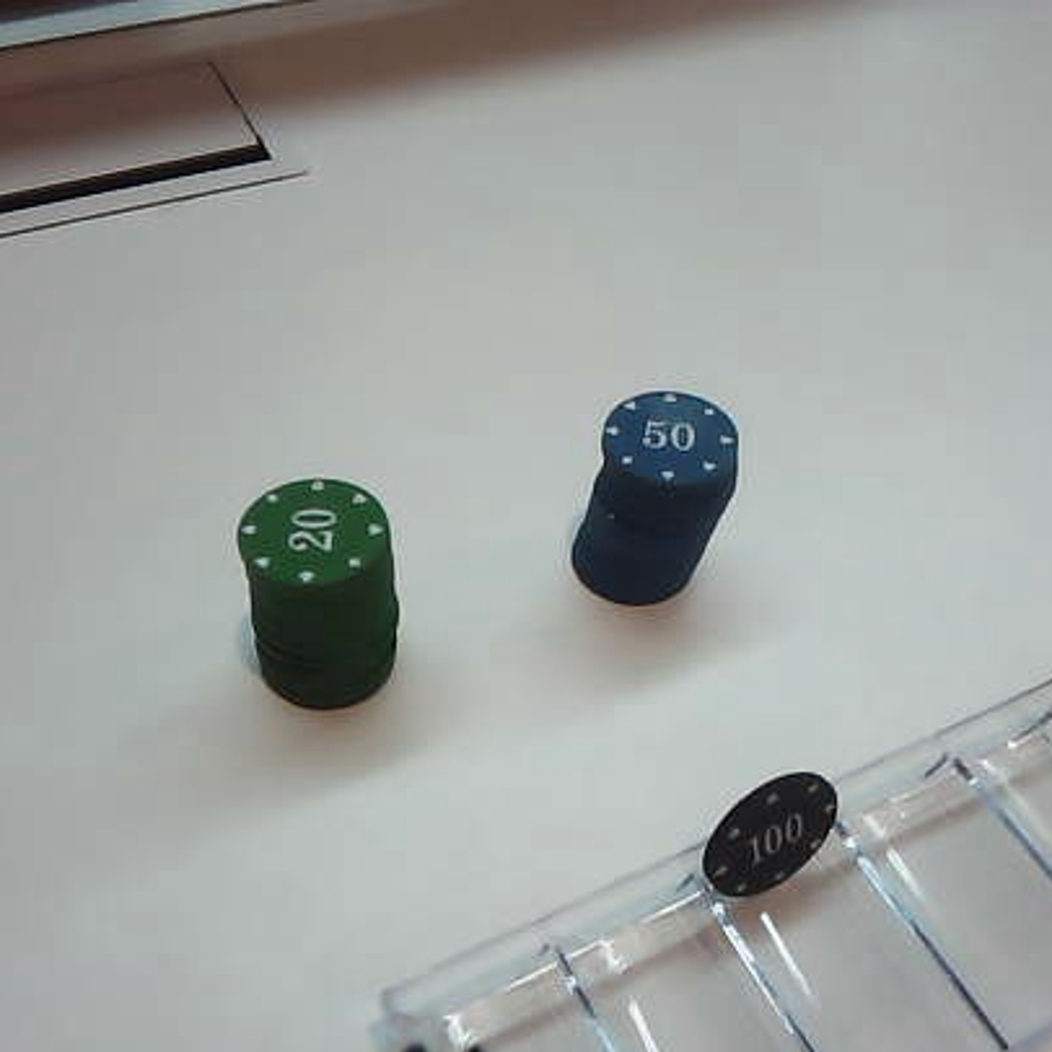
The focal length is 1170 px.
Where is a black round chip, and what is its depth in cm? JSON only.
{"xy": [776, 827], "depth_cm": 28.4}
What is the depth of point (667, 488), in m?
0.32
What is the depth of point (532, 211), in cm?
49.1
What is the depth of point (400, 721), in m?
0.33
